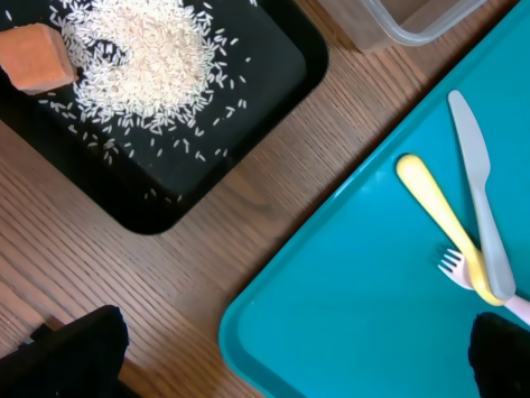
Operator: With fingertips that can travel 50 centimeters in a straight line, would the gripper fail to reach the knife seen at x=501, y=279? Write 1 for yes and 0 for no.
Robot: 0
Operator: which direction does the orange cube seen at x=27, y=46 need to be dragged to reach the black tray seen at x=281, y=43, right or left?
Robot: right
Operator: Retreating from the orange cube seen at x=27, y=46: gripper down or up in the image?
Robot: down
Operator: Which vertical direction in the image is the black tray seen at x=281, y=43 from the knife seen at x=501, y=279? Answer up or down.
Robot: up
